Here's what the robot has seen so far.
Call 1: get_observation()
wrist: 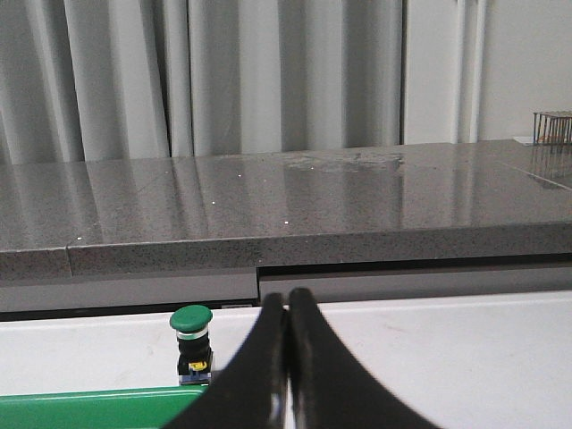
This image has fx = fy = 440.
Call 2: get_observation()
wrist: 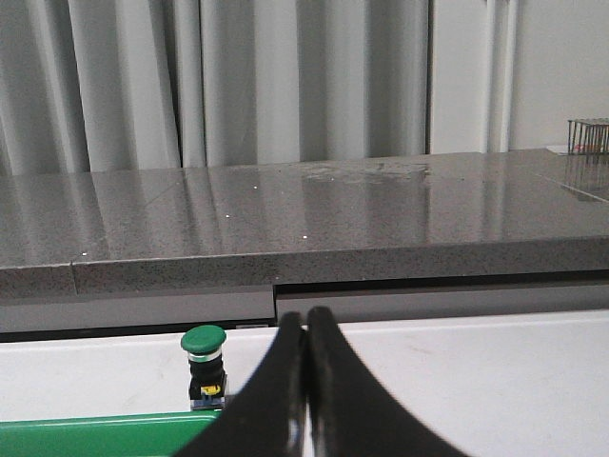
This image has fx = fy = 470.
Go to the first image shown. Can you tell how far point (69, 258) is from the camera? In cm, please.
53.5 cm
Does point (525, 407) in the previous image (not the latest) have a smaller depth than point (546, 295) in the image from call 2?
yes
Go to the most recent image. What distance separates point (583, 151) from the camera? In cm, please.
103.1 cm
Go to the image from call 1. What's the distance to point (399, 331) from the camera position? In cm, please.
49.8 cm
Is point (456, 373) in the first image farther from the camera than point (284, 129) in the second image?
no
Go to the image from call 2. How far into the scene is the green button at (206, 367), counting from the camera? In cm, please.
39.8 cm
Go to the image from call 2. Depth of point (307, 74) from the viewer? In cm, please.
107.9 cm
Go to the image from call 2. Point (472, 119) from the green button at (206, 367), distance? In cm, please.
93.5 cm
